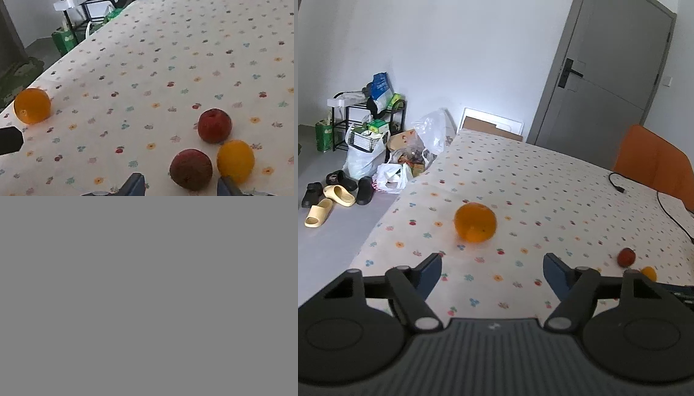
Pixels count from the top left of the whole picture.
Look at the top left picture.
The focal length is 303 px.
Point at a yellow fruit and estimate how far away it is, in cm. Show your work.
Location: (235, 160)
Endpoints: (219, 151), (252, 170)
Span in pixels = √((252 − 219)² + (170 − 151)²) = 38 px
Physical span ≈ 2.4 cm
Distance = focal length × physical span / span in pixels = 303 × 2.4 / 38 = 19.1 cm
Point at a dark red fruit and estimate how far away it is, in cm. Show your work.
Location: (191, 169)
Endpoints: (173, 159), (210, 179)
Span in pixels = √((210 − 173)² + (179 − 159)²) = 42 px
Physical span ≈ 2.6 cm
Distance = focal length × physical span / span in pixels = 303 × 2.6 / 42 = 18.8 cm
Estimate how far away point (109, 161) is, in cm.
22.6
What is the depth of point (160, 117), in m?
0.255
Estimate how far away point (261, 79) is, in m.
0.265
